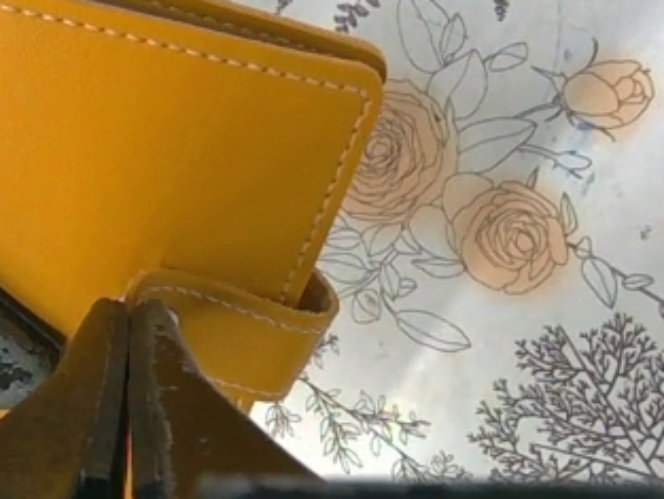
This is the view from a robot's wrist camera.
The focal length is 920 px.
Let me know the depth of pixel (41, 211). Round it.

14 cm.

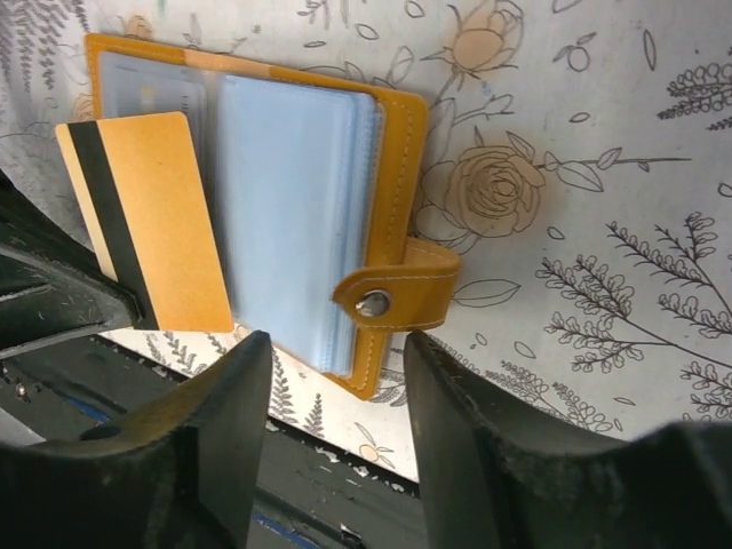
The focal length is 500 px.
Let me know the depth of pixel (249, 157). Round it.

16 cm.

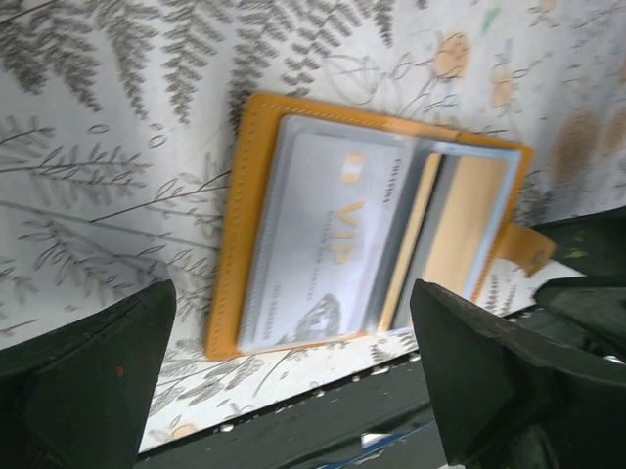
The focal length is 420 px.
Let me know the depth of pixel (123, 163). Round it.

13 cm.

